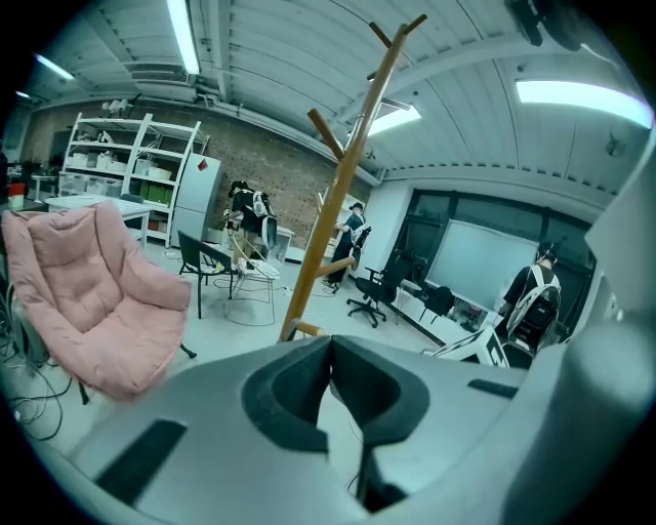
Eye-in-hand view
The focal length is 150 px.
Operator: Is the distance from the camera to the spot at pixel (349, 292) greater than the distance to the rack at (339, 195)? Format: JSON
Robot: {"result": true}
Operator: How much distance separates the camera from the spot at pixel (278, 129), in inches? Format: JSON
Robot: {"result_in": 83.9}
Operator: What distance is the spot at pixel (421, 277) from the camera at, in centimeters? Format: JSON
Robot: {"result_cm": 261.4}
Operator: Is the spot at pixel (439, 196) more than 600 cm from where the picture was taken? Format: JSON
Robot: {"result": false}
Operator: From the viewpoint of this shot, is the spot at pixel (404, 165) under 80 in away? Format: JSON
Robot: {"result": false}
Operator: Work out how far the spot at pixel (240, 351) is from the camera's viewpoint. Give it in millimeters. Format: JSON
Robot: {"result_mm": 929}
